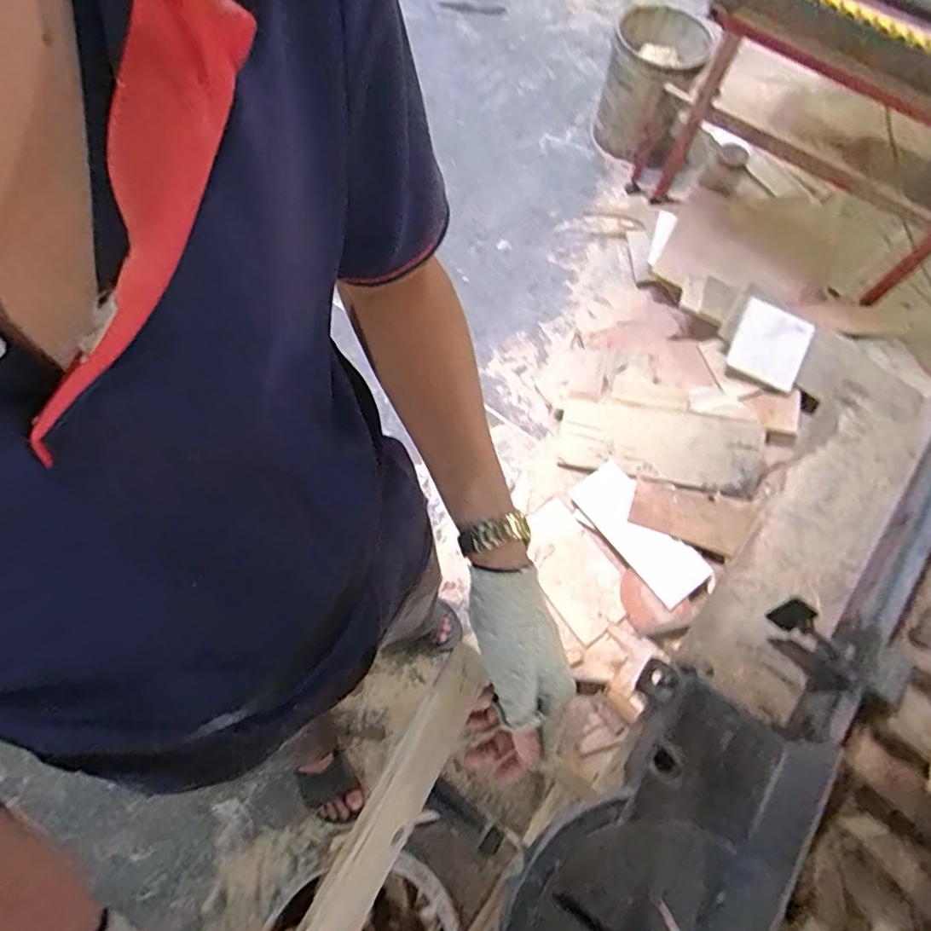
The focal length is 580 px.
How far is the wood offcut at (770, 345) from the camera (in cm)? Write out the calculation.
Edges: (784, 310), (754, 381)
Physical span ≈ 19.9 cm
Span in the image = √((784 − 754)² + (381 − 310)²) = 77 px
Depth = focal length × physical span / span in the image = 580 × 19.9 / 77 = 149.9 cm
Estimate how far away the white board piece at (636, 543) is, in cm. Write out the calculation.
Edges: (588, 475), (693, 594)
Physical span ≈ 37.9 cm
Span in the image = √((693 − 588)² + (594 − 475)²) = 159 px
Depth = focal length × physical span / span in the image = 580 × 37.9 / 159 = 138.3 cm
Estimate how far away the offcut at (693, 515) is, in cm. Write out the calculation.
Edges: (631, 506), (751, 533)
Physical span ≈ 29.9 cm
Span in the image = √((751 − 631)² + (533 − 506)²) = 123 px
Depth = focal length × physical span / span in the image = 580 × 29.9 / 123 = 141.0 cm
